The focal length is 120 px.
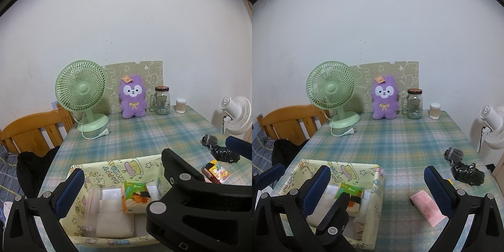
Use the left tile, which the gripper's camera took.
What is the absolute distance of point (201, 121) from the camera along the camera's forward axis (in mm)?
495

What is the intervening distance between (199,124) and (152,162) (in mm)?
392

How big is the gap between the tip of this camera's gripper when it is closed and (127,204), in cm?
10.1

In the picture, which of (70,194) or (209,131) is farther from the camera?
(209,131)

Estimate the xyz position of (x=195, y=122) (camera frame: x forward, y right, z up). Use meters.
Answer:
(0.496, 0.330, 0.023)

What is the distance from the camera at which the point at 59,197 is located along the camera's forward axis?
0.066 meters

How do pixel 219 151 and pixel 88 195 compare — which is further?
pixel 219 151

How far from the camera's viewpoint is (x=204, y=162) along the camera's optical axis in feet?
0.949

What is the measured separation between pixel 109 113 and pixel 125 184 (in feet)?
1.700

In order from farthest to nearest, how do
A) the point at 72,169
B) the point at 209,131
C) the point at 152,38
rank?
1. the point at 152,38
2. the point at 209,131
3. the point at 72,169

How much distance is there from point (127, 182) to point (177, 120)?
0.410 m

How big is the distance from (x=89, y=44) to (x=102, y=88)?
29.7 centimetres

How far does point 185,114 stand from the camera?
1.885ft

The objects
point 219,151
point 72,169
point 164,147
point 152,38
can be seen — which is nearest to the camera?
point 72,169

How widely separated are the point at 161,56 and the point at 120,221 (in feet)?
2.357

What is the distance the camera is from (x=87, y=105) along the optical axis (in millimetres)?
477

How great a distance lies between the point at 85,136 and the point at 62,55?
480 mm

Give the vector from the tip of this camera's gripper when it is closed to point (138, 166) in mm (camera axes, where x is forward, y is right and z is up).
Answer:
(97, 17, -34)

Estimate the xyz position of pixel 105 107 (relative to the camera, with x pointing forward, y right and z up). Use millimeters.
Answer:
(689, -118, 107)

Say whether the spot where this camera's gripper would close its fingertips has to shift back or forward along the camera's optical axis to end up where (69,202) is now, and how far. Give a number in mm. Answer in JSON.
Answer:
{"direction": "back", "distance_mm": 54}

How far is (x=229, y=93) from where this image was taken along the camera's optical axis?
0.663m

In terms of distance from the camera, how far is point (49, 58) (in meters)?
0.504

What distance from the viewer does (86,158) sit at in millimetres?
384

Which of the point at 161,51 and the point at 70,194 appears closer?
the point at 70,194

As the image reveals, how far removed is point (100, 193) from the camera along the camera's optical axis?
0.241 meters

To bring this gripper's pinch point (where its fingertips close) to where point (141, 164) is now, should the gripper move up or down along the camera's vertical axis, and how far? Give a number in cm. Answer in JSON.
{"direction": "down", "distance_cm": 2.8}

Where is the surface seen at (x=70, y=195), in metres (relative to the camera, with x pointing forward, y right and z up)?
(0.077, -0.046, -0.055)
